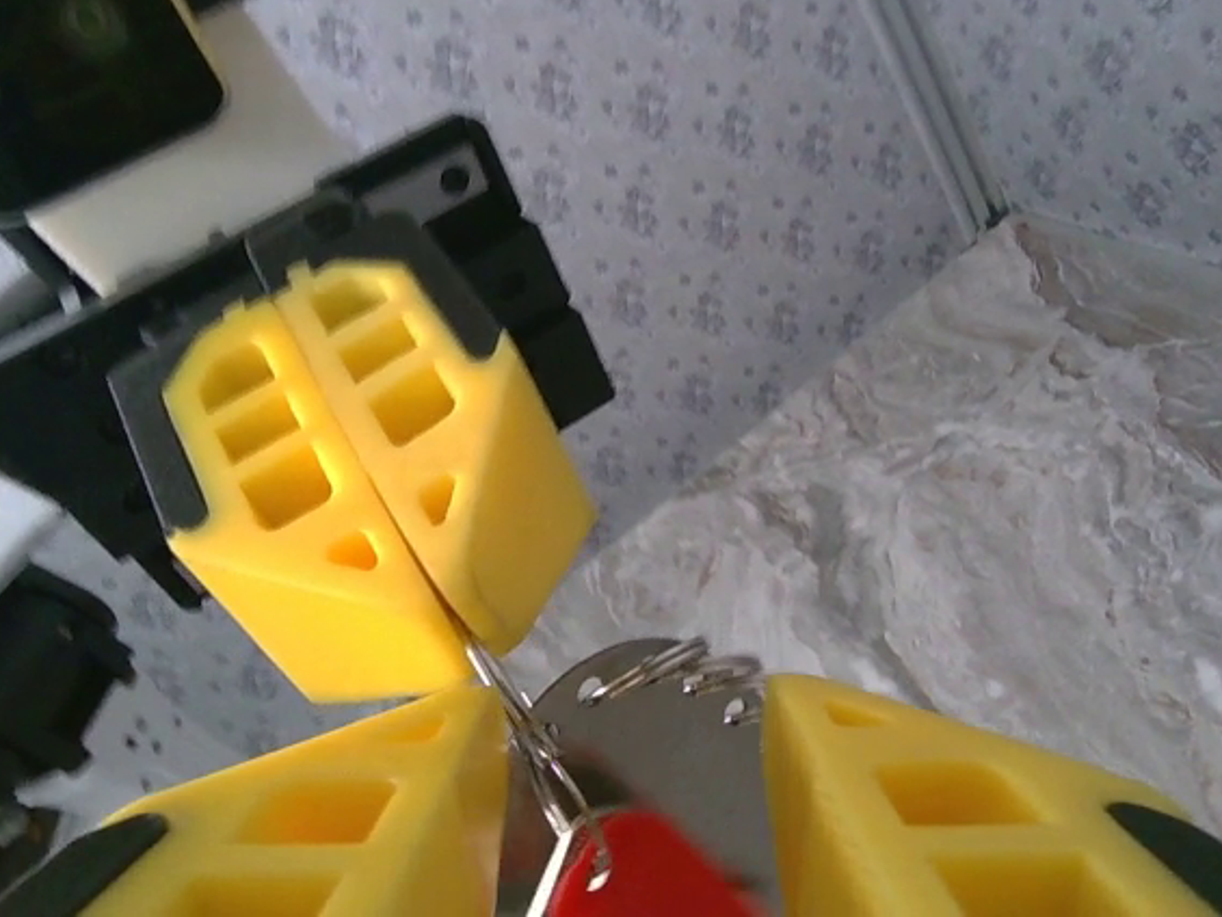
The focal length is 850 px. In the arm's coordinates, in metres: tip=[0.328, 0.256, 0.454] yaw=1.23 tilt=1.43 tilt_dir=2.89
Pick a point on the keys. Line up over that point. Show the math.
Keys: at (626, 864)
Going straight down, the gripper lands: below the picture
Gap right in the picture ~ -0.012 m
Gap up in the picture ~ -0.006 m, ignoring height (the point only appears above the landing spot because of the viewpoint)
Picture right, in the arm's axes = (cos(yaw), sin(yaw)) = (cos(1.23), sin(1.23)) = (0.334, 0.942)
Picture up, in the arm's axes = (-sin(yaw), cos(yaw)) = (-0.942, 0.334)
Move = gap right * picture right + gap up * picture up = -0.012 * (0.334, 0.942) + (-0.006) * (-0.942, 0.334) = (0.002, -0.013) m
Target = tip + move = (0.328, 0.256) + (0.002, -0.013) = (0.330, 0.243) m
Length of the move = sqrt(0.002**2 + (-0.013)**2) = 0.013 m
Lined up before moving (within 0.02 m)? 0.013 < 0.02, so yes
